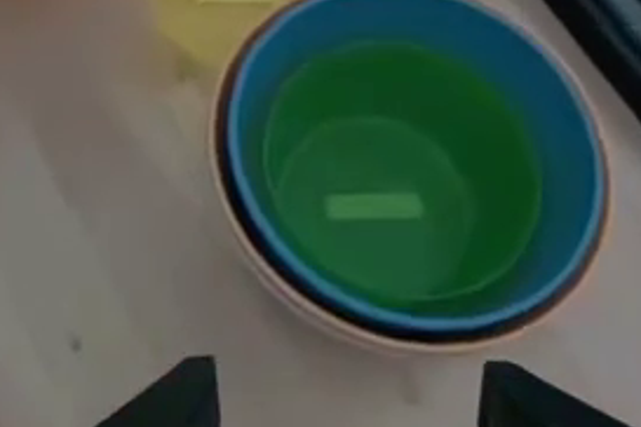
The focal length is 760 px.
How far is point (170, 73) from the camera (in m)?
0.39
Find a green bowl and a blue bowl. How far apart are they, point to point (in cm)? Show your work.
Green bowl: pixel (402, 170), depth ≈ 36.2 cm
Blue bowl: pixel (578, 146), depth ≈ 31.0 cm
Offset across the image ≈ 6.3 cm
Depth offset = 36.2 - 31.0 = 5.2 cm
Distance = sqrt(offset across the image^2 + depth offset^2) = sqrt(6.3^2 + 5.2^2) = 8.2 cm
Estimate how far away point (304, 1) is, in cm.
30.8
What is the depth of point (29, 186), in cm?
35.1
